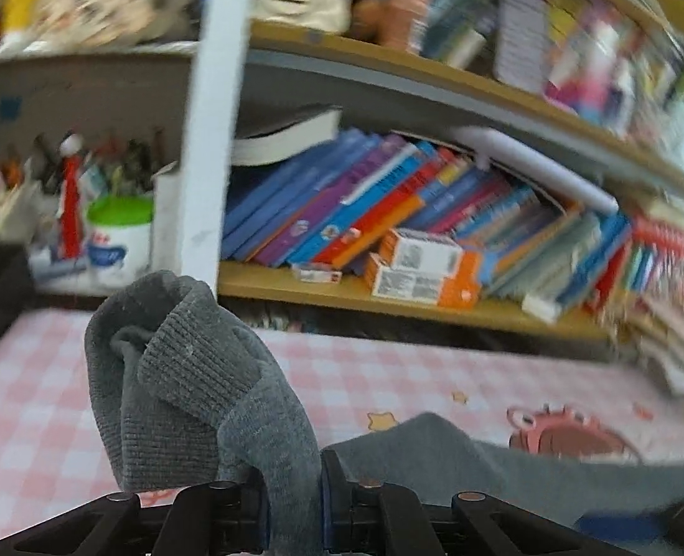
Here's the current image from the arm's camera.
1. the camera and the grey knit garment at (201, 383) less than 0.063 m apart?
no
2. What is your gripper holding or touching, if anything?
My gripper is holding a piece of grey ribbed fabric.
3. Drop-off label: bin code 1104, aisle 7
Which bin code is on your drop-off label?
The bin code on the label is 1104.
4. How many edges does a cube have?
Twelve edges
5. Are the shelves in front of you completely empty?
No, the shelves are filled with many things.
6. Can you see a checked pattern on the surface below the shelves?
Yes, there is a checked pattern on that surface.
